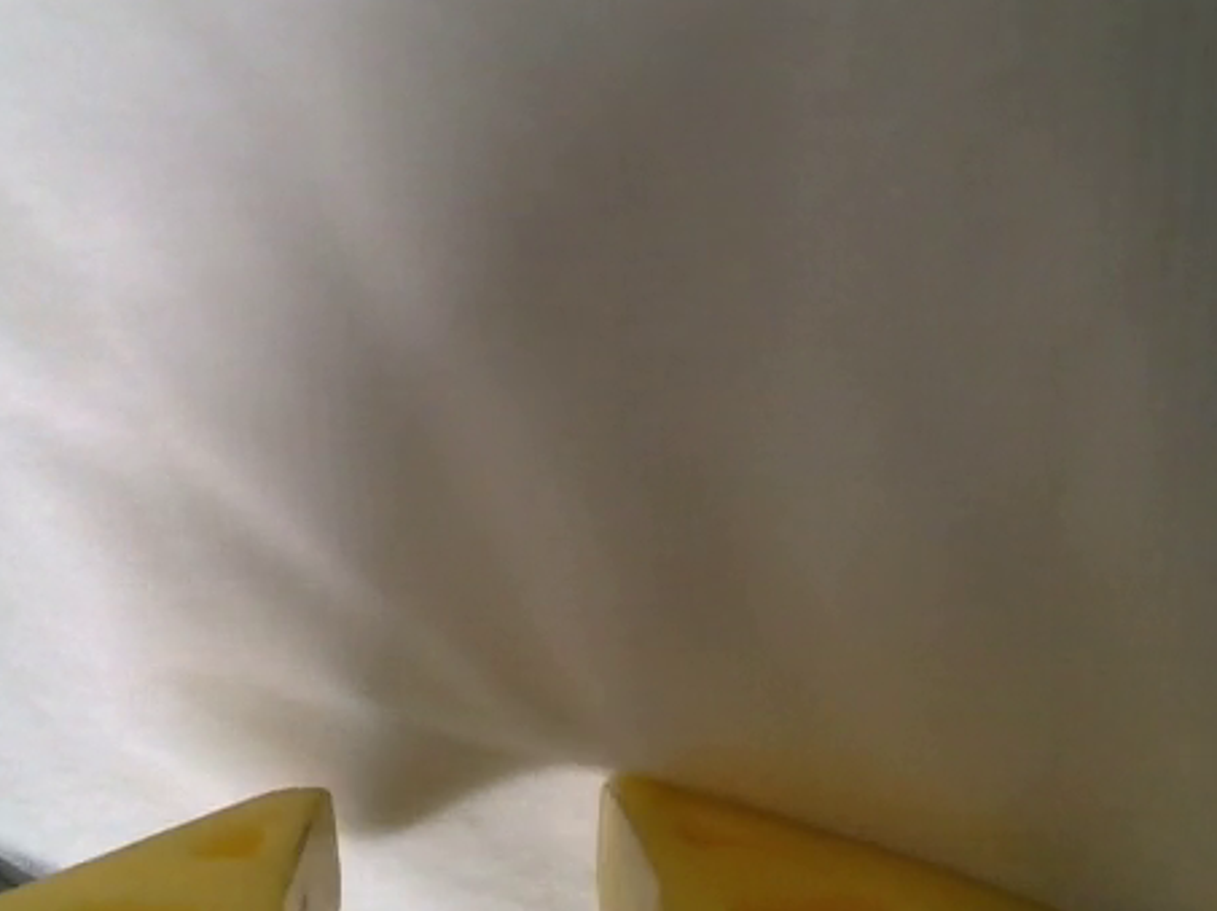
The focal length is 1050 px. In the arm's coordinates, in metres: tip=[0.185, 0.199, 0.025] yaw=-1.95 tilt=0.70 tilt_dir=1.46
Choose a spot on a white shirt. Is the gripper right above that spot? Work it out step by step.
White shirt: pixel (449, 248)
Where the gripper would land: (567, 721)
Error right in the image: about -0.013 m
Error up in the image: about 0.047 m
Image right, in the arm's axes = (cos(yaw), sin(yaw)) = (cos(-1.95), sin(-1.95)) = (-0.370, -0.929)
Image up, in the arm's axes = (-sin(yaw), cos(yaw)) = (0.929, -0.370)
Move = error right * image right + error up * image up = -0.013 * (-0.370, -0.929) + 0.047 * (0.929, -0.370) = (0.048, -0.005) m
New position = tip + move = (0.185, 0.199) + (0.048, -0.005) = (0.233, 0.194) m
Distance to move = sqrt(0.048^2 + (-0.005)^2) = 0.048 m
Lined up (within 0.02 m)? 0.048 >= 0.02, so no
